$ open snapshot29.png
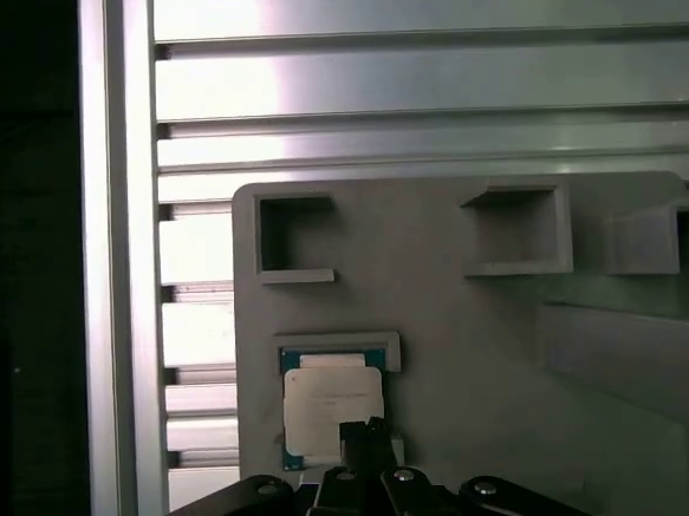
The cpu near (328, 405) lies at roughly 8.0 inches from the camera.
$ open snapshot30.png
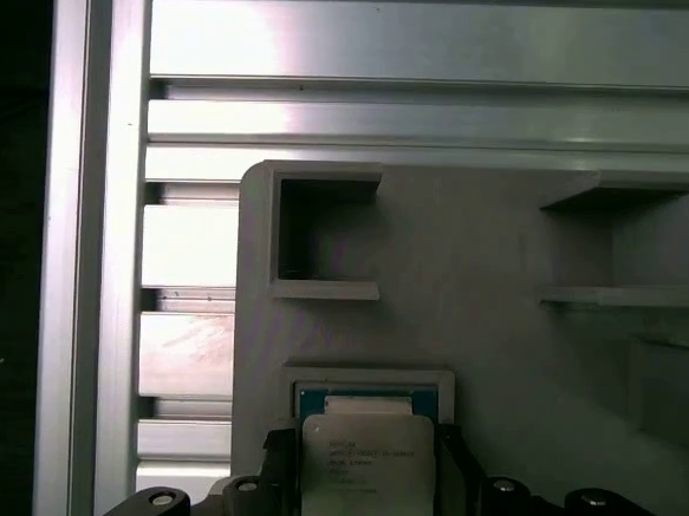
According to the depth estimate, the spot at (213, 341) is 6.8 inches from the camera.
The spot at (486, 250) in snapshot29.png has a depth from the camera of 8.8 inches.
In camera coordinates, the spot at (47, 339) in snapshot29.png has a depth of 40.5 inches.
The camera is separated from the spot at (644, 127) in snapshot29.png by 9.2 inches.
